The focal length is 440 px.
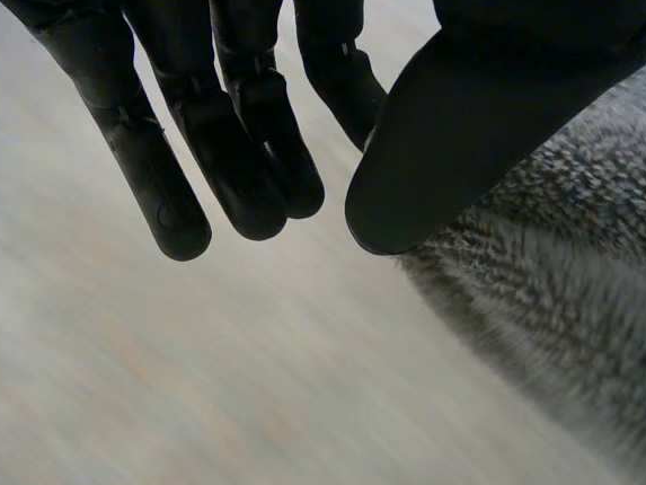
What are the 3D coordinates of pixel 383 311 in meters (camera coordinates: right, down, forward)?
(0.075, 0.086, 0.553)

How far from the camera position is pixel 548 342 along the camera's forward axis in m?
0.529

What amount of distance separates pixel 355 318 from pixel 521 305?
0.204 m

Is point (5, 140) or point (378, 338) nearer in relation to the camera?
point (378, 338)

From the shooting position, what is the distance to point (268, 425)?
1.667 ft

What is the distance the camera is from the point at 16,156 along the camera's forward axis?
0.663m

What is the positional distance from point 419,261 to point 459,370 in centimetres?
14.2

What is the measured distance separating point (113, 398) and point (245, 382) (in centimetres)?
16.4

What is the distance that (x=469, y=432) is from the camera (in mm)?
496

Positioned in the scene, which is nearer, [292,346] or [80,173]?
[292,346]

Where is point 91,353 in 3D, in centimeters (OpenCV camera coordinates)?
(-29.4, 14.2, 55.1)

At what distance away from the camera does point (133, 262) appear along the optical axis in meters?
0.593

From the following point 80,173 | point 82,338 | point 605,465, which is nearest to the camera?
point 605,465

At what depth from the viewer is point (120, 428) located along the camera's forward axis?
0.515 m

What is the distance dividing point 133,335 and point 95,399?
0.087 metres

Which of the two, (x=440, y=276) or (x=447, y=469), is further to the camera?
(x=440, y=276)

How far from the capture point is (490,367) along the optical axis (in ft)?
1.710

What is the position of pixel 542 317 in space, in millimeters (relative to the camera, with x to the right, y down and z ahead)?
(266, 91, 541)

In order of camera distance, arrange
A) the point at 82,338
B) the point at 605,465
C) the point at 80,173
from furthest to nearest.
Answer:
1. the point at 80,173
2. the point at 82,338
3. the point at 605,465

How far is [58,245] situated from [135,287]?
13.8cm

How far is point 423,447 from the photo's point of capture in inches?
19.36

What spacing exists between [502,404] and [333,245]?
0.276 meters

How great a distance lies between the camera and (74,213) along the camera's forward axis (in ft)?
2.049
